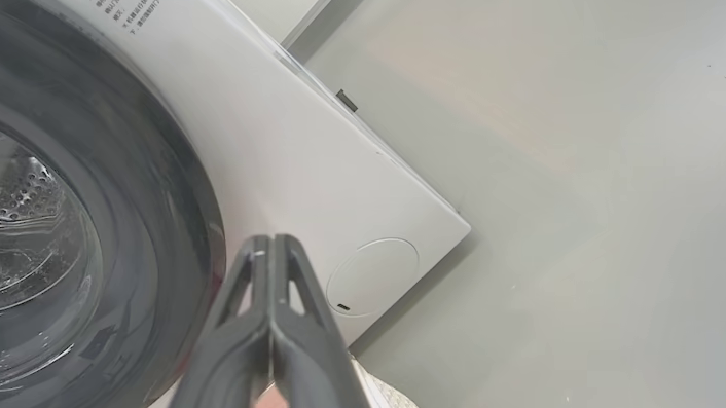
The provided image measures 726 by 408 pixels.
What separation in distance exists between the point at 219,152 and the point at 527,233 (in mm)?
345

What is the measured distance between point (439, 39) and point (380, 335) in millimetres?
491

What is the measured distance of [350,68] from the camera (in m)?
0.984

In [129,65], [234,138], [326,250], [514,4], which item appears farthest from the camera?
[514,4]

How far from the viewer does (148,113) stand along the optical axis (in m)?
0.342

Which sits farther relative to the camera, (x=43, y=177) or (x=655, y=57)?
(x=655, y=57)

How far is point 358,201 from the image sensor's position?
19.85 inches

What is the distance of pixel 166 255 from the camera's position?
406 mm

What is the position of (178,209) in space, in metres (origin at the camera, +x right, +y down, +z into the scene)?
(-0.147, 0.003, 0.389)

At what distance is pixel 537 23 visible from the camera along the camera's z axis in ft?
2.396

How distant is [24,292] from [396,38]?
731mm

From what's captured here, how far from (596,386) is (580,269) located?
114 millimetres

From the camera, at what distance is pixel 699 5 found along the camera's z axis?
0.585m

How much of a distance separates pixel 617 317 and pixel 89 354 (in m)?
0.479

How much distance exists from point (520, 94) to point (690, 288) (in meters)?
0.322

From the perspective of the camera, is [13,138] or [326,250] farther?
[326,250]

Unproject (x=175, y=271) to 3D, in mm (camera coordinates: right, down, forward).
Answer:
(-160, 58, 413)

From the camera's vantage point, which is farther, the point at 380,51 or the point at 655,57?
the point at 380,51

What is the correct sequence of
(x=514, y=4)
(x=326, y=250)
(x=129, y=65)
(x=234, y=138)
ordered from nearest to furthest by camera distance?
(x=129, y=65), (x=234, y=138), (x=326, y=250), (x=514, y=4)

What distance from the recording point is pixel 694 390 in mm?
413

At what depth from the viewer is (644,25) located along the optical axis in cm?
61.8

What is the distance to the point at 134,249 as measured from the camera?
0.400 m

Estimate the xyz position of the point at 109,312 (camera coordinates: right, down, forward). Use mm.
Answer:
(-225, 97, 419)
